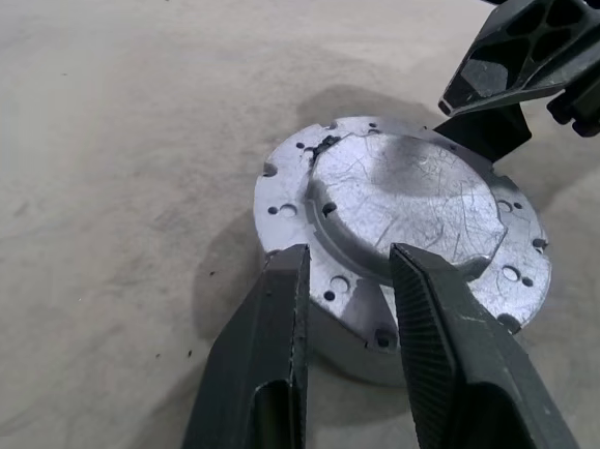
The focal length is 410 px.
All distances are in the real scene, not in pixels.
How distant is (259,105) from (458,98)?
0.10 meters

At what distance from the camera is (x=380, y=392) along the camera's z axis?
0.367ft

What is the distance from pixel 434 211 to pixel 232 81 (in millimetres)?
132

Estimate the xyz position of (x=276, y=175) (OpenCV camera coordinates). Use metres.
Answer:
(-0.007, -0.015, 0.125)

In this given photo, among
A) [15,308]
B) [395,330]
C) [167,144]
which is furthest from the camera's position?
[167,144]

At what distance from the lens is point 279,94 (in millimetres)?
199

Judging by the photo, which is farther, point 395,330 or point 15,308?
point 15,308

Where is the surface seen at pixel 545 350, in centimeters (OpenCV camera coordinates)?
(7.7, 4.0, 12.5)

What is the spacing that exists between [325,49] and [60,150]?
148 millimetres

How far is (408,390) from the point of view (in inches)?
3.29

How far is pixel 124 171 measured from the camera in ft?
0.51

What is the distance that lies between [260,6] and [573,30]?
211mm

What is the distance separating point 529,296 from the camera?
105mm

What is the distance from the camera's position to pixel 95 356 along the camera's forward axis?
10.9cm

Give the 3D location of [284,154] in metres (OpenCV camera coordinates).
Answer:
(-0.005, -0.022, 0.131)

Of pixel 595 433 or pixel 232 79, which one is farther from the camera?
pixel 232 79

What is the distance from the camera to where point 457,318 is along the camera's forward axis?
0.07m

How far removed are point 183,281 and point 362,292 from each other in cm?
5.7

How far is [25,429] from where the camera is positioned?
97 millimetres

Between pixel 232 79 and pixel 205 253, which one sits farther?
pixel 232 79

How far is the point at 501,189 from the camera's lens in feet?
0.42

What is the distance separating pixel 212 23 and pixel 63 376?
212mm

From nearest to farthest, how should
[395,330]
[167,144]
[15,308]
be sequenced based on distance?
[395,330], [15,308], [167,144]
